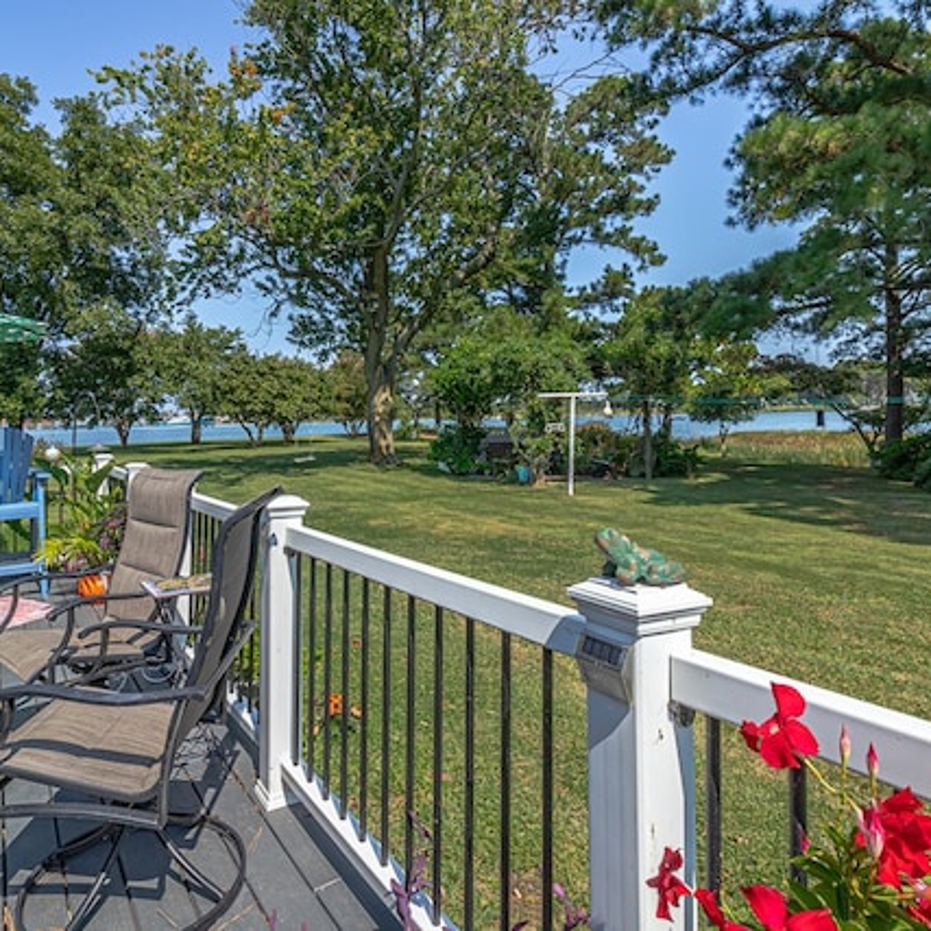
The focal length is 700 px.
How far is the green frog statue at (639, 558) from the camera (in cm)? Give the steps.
Edge pixels: (593, 536), (683, 582)
True size ~ 15.7 cm
Size in the image = sqrt((683 - 593)**2 + (582 - 536)**2) = 101 px
Distance from the camera = focal length * true size / size in the image = 700 * 15.7 / 101 = 108.8 cm
